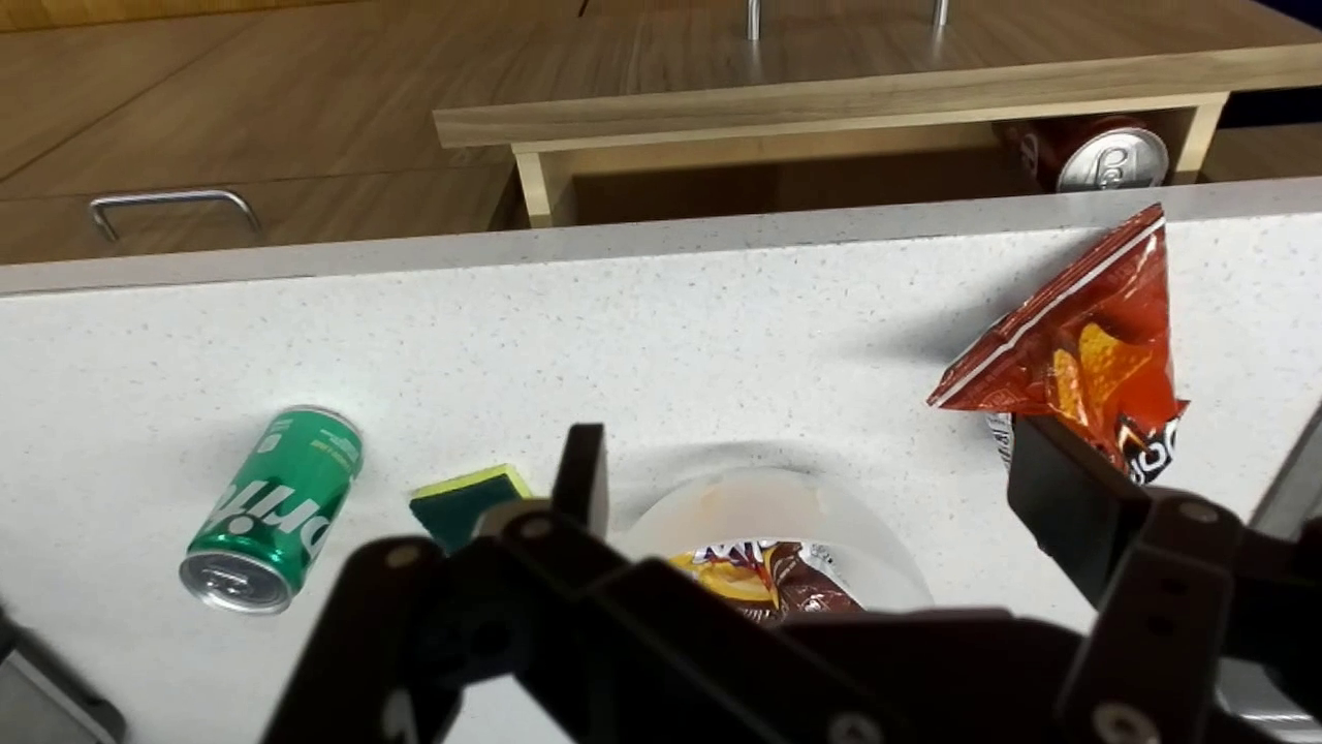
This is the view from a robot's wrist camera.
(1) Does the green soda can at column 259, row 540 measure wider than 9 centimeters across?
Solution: Nope.
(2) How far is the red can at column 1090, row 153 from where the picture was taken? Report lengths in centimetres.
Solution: 38.7
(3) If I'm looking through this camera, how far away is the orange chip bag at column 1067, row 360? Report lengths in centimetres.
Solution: 33.6
